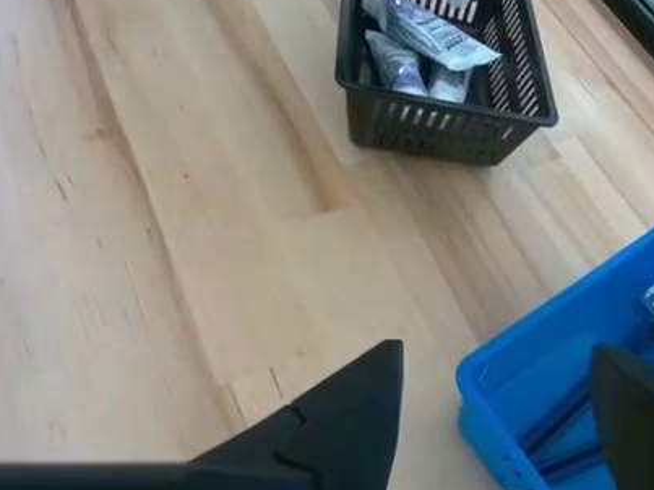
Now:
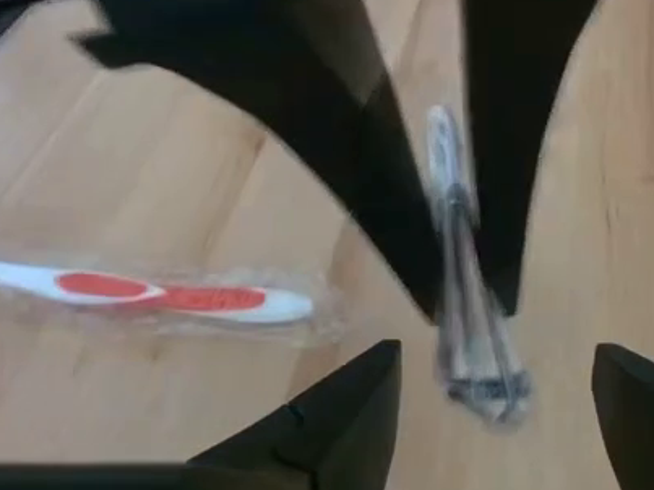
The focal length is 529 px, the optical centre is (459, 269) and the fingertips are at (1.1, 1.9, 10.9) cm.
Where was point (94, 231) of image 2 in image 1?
out of view
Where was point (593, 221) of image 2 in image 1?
[43, 194]
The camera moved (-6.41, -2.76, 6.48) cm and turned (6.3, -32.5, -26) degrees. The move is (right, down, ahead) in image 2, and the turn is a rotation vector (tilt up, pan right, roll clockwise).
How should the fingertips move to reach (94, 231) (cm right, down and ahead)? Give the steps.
Match in image 1: out of view, so can't triangulate
Depth by eye ≈ 20.4 cm
Right of the camera = (x - centre x) * depth / focal length = (94 - 459) * 20.4 / 529 = -14.1 cm
Down from the camera = (y - centre y) * depth / focal length = (231 - 269) * 20.4 / 529 = -1.5 cm
From the fingertips = (right, down, depth) - fingertips = (-14.1, -1.5, 20.4) - (1.1, 1.9, 10.9) = (-15.2, -3.4, 9.5) cm
Would closing now pinch that exact spot? no
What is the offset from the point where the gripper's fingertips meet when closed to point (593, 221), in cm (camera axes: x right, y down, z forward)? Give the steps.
Match in image 1: (43, 194)
Lens distortion: small
Without the rotation = (43, 194) rotated by (-6.3, 32.5, 26) degrees = (446, 183)
Parallax in x = 446 - 593 = -147 px
Pixels from centre = 446 - 459 = -13 px
Depth = (focal length * move right - pixels from centre * move ahead) / parallax = (529 * (-6.41) - (-13) * 6.48) / (-147) = (-3390.89 - (-84.24)) / (-147) = -3306.65 / (-147) = 22.5 cm
Right of the camera = (x - centre x) * depth / focal length = (593 - 459) * 22.5 / 529 = 5.7 cm
Down from the camera = (y - centre y) * depth / focal length = (221 - 269) * 22.5 / 529 = -2.0 cm
From the fingertips = (right, down, depth) - fingertips = (5.7, -2.0, 22.5) - (1.1, 1.9, 10.9) = (4.6, -3.9, 11.6) cm
Would closing now pinch that exact spot? no
